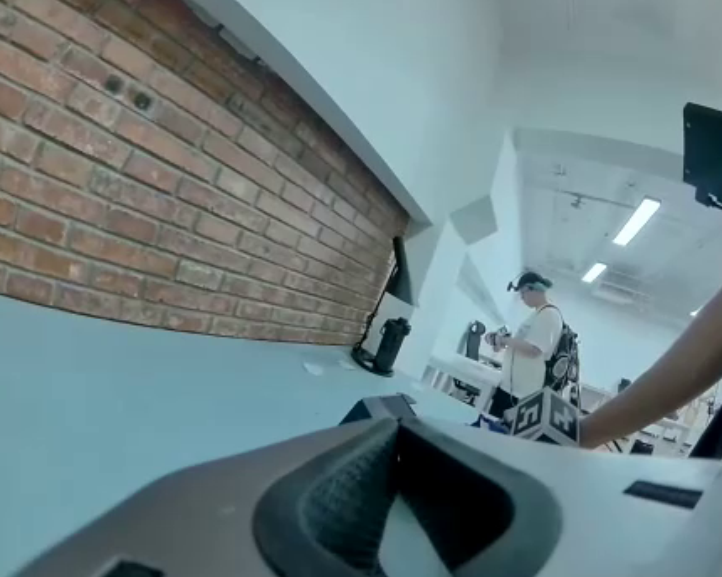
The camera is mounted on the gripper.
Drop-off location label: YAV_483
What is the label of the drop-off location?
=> The drop-off location is labelled YAV_483.
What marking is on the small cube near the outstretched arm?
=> The cube has blocky black-and-white marker patterns on its faces.
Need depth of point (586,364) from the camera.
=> ~166.9 inches
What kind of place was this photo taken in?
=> An indoor workspace or lab
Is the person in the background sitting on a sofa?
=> No, they are standing.
